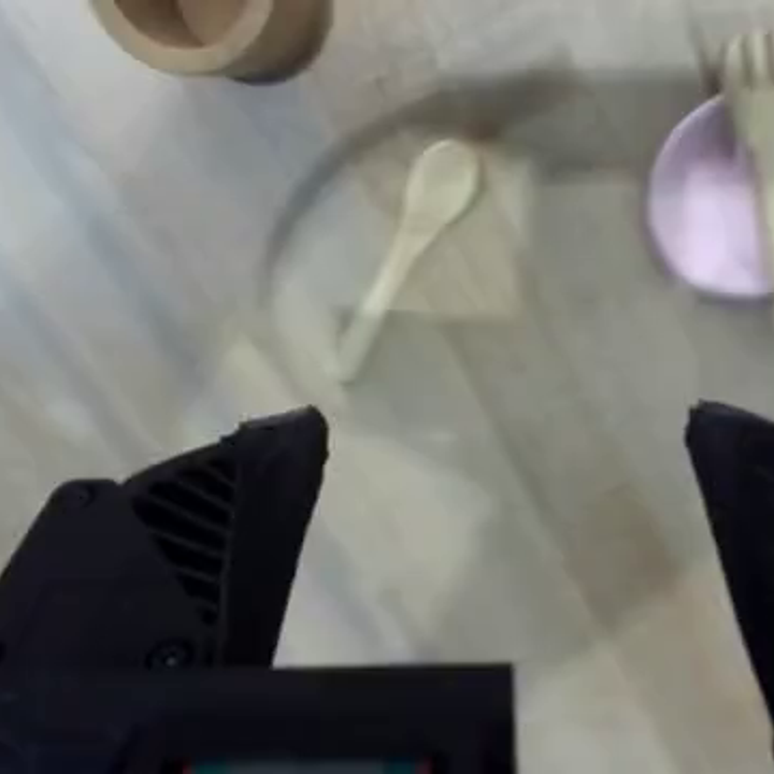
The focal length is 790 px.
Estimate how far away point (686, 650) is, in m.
0.387
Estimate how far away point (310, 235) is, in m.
0.317
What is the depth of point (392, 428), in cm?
34.8
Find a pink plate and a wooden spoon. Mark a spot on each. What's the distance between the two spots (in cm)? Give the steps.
Pink plate: pixel (699, 201), depth ~ 30.4 cm
Wooden spoon: pixel (446, 170), depth ~ 30.6 cm
Gap across the image ~ 9.9 cm
Depth gap = 30.6 - 30.4 = 0.2 cm
Straight-line distance = sqrt(gap across the image**2 + depth gap**2) = sqrt(9.9**2 + 0.2**2) = 9.9 cm
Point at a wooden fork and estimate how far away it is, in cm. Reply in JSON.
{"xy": [762, 97], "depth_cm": 28.0}
